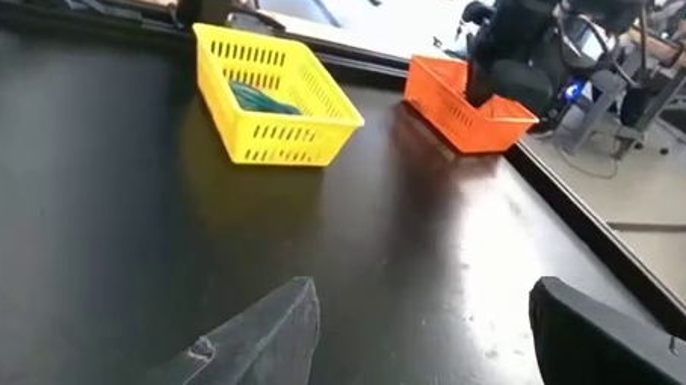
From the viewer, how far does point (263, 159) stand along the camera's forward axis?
1.380ft

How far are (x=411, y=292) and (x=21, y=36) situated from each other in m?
0.397

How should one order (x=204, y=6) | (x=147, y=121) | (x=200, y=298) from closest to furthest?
(x=200, y=298) → (x=147, y=121) → (x=204, y=6)

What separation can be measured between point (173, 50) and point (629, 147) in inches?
155.82

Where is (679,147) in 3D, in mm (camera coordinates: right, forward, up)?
(3172, 4374, 435)

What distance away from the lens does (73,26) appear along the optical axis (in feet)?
1.632

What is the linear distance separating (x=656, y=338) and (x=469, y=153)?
1.772ft

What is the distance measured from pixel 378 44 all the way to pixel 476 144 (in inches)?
10.57

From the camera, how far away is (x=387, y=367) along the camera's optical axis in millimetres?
301

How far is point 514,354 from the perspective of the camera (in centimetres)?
34.8

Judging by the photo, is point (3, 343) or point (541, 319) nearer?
point (541, 319)

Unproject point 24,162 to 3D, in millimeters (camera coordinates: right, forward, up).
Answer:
(-203, 334, 19)

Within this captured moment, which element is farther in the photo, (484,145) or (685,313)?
(484,145)

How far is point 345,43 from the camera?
0.717 metres

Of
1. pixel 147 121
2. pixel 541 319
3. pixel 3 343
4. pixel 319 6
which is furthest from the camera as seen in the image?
pixel 319 6

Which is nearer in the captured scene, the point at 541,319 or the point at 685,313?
the point at 541,319

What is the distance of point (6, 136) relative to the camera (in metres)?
0.348

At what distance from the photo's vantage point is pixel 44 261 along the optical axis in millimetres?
281

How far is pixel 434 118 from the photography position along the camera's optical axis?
0.613 meters

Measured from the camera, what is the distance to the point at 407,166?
51.0 cm

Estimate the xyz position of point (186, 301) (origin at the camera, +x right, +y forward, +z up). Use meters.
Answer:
(-0.090, 0.291, -0.064)

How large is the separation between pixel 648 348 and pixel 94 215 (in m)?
0.321

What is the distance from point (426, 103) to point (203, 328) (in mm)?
429
